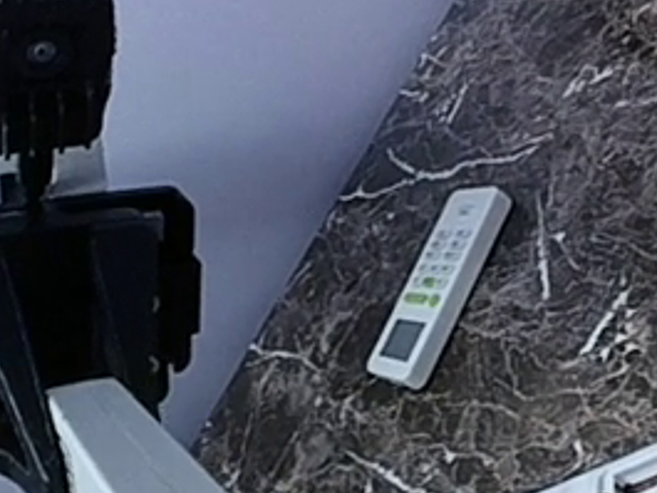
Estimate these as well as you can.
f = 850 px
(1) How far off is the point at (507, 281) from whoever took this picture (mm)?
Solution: Approx. 497mm
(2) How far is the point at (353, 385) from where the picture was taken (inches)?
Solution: Approx. 23.0in
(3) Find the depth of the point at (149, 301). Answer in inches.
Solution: Approx. 8.8in
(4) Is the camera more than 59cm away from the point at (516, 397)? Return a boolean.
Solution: False
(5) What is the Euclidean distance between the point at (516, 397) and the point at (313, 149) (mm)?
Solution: Approx. 447mm
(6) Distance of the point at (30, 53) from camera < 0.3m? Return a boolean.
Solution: True
